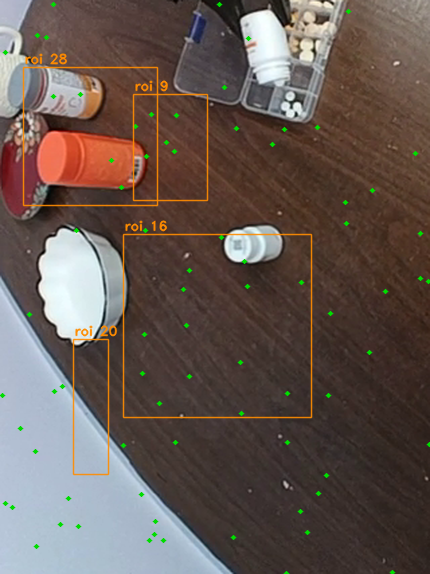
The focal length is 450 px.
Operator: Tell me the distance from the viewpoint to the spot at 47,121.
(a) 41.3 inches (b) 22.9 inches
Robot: b
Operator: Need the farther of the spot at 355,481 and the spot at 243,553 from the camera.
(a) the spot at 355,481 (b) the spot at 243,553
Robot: b
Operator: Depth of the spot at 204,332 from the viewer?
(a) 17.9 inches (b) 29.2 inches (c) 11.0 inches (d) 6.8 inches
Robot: a
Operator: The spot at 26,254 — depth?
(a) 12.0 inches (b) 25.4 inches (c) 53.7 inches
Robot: b
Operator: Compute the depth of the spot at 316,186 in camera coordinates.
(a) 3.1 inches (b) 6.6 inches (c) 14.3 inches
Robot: c
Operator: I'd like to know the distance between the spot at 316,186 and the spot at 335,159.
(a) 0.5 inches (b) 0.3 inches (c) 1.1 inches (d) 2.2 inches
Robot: c
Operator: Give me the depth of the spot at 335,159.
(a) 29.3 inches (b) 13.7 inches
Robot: b
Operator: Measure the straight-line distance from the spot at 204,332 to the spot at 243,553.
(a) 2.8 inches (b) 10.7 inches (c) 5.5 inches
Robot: b
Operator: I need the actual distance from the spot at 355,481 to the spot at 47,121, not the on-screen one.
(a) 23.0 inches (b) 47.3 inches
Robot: a
